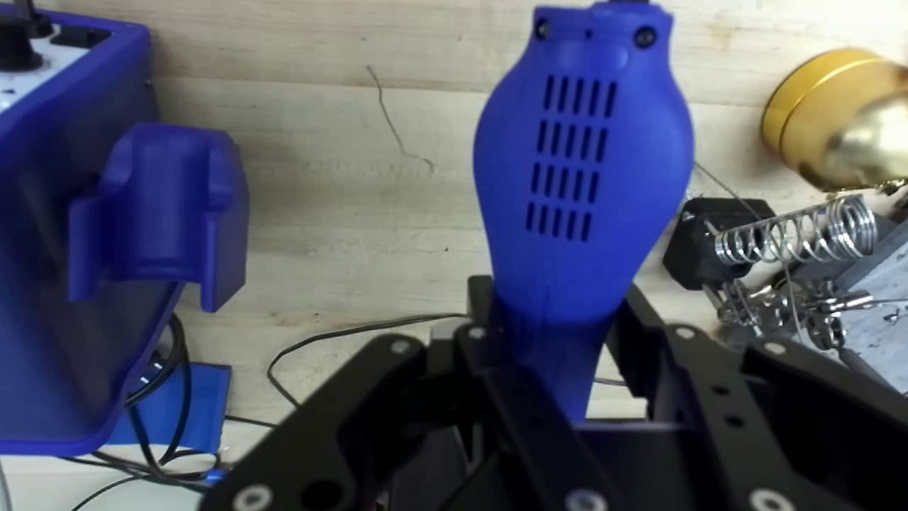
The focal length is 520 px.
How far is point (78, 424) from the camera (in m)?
0.218
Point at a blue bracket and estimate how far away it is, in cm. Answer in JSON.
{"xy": [159, 205], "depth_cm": 19.8}
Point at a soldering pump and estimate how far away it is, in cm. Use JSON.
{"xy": [584, 157], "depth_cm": 12.3}
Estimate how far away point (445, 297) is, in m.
0.373
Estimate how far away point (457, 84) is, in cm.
27.7
